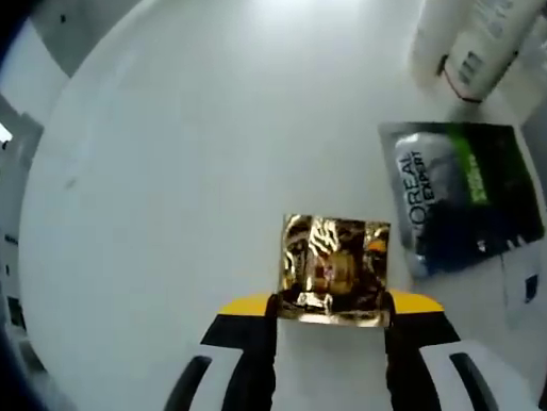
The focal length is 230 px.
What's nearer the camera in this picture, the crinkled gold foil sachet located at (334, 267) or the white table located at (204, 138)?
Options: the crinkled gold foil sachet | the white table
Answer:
the crinkled gold foil sachet
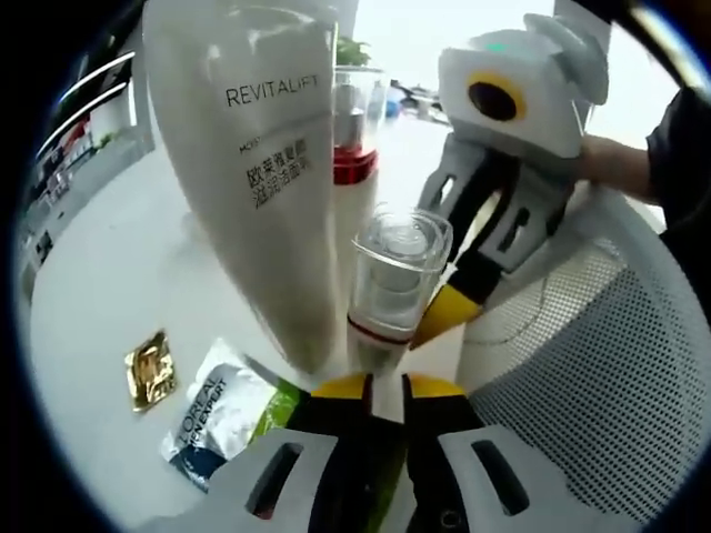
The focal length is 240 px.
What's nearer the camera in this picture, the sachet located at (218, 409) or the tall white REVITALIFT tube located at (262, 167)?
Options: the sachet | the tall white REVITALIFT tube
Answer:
the tall white REVITALIFT tube
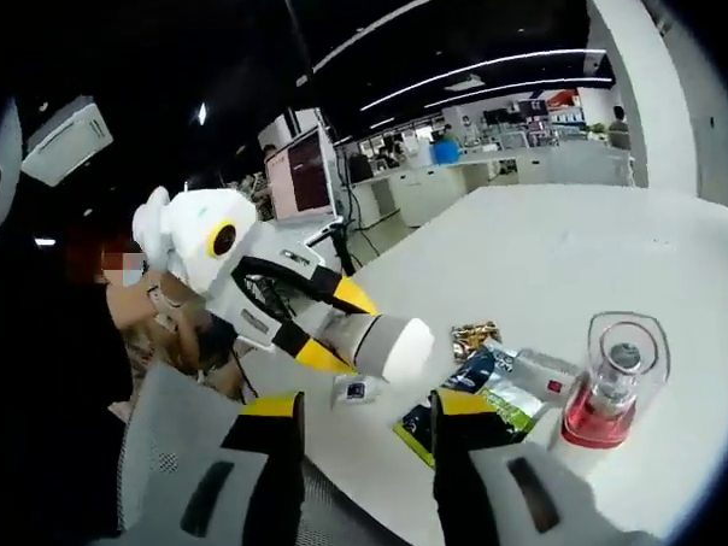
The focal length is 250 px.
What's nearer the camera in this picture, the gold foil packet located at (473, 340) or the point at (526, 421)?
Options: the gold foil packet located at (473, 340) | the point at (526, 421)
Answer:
the point at (526, 421)
